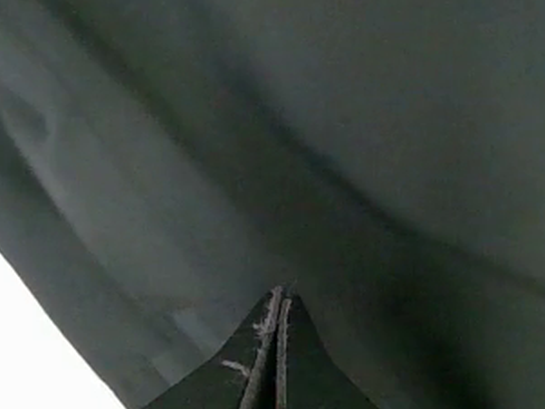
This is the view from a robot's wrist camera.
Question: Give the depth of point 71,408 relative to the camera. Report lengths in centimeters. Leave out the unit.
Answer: 20.4

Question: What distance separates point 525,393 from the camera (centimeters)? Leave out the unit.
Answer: 16.1

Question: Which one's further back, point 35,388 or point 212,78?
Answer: point 35,388

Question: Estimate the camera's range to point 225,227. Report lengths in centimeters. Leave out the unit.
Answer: 16.5

